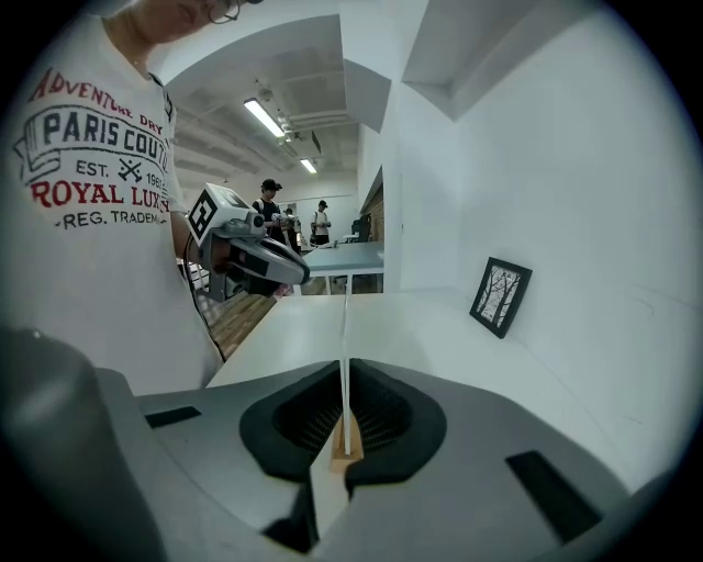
Between pixel (238, 173) and pixel (294, 280), the one that comes first in depth is pixel (294, 280).
Of pixel (264, 175) and pixel (370, 337), the more distant from the viewpoint is pixel (264, 175).
Pixel (274, 131) sits 213 centimetres from the camera.
Relative to the camera, pixel (314, 147) sits at a depth of 317 centimetres.
From the look of it, pixel (499, 293) is 30 centimetres from the camera.
